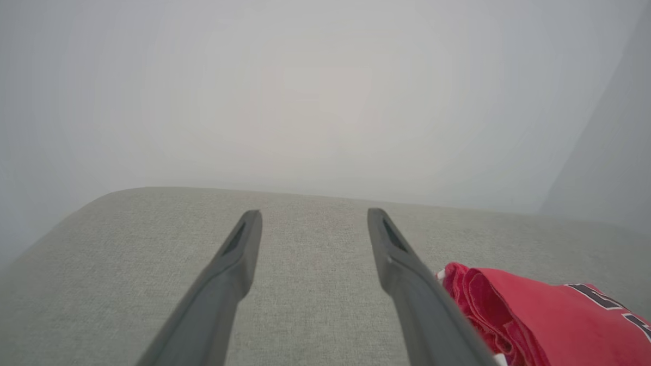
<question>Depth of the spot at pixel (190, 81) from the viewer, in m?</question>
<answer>around 0.492 m</answer>
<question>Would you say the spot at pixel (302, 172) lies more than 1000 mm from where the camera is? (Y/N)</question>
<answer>N</answer>
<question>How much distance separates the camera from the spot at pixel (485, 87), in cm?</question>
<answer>around 56.5 cm</answer>
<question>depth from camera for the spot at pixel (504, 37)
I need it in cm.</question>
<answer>around 51.3 cm</answer>
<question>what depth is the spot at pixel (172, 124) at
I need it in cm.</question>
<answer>around 52.7 cm</answer>
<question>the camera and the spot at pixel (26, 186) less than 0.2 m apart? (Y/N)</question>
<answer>N</answer>
